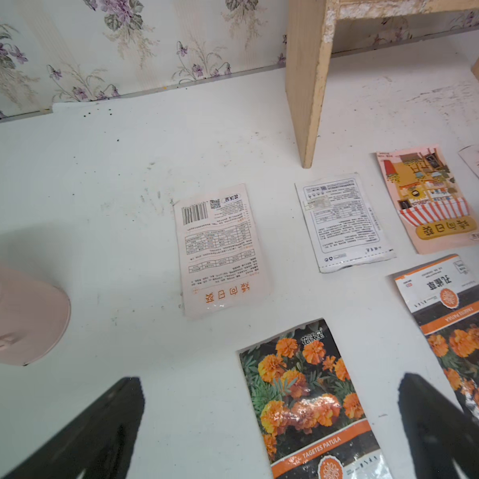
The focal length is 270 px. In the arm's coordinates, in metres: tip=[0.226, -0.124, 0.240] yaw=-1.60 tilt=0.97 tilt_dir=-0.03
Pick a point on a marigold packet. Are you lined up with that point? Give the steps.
Marigold packet: pixel (320, 441)
Spot straight below the gripper: (274, 392)
Gap right in the picture ≈ 0.048 m
Gap up in the picture ≈ -0.042 m
Picture right, in the arm's axes = (cos(yaw), sin(yaw)) = (cos(-1.60), sin(-1.60)) = (-0.029, -1.000)
Picture up, in the arm's axes = (-sin(yaw), cos(yaw)) = (1.000, -0.029)
Move = gap right * picture right + gap up * picture up = 0.048 * (-0.029, -1.000) + (-0.042) * (1.000, -0.029) = (-0.043, -0.047) m
New position = tip + move = (0.226, -0.124) + (-0.043, -0.047) = (0.183, -0.171) m
Length of the move = sqrt((-0.043)^2 + (-0.047)^2) = 0.064 m
Lined up (within 0.02 m)? 0.064 >= 0.02, so no
